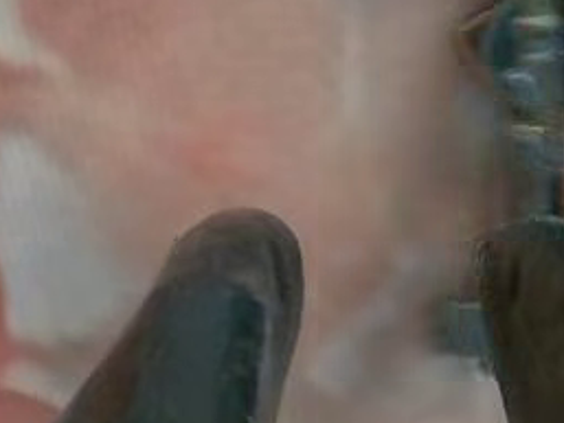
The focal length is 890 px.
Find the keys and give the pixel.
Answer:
(549, 55)

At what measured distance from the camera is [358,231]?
5.49 inches

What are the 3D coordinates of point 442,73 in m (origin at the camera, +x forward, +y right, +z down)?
(0.127, 0.023, -0.020)

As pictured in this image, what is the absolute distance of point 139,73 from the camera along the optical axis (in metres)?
0.119

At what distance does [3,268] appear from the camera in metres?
0.131

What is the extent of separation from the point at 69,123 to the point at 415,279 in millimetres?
62

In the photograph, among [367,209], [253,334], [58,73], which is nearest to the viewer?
[253,334]

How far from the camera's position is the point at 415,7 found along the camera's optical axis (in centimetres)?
12.1

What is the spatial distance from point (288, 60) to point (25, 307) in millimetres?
55

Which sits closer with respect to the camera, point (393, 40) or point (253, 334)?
point (253, 334)

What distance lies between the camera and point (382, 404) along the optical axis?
0.529ft

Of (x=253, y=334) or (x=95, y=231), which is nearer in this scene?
(x=253, y=334)

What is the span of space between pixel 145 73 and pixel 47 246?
0.031m

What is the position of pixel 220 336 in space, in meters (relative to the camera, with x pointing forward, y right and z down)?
(0.069, -0.005, 0.010)

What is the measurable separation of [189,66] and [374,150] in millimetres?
31

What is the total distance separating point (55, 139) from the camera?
0.122 meters

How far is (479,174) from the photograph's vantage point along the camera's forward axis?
138 mm

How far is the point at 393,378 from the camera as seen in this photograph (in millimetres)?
158
